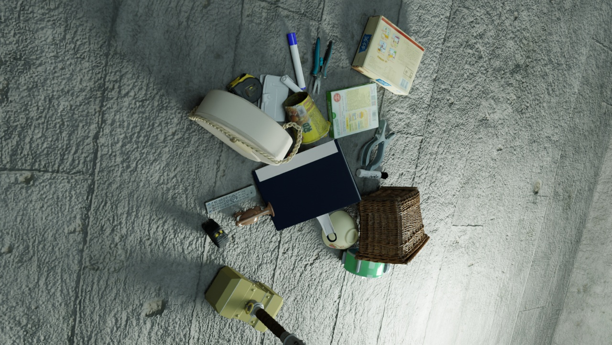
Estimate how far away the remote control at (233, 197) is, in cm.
110.0
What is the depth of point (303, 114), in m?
1.066
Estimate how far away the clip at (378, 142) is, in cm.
134.4
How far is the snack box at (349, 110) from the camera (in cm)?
125.8
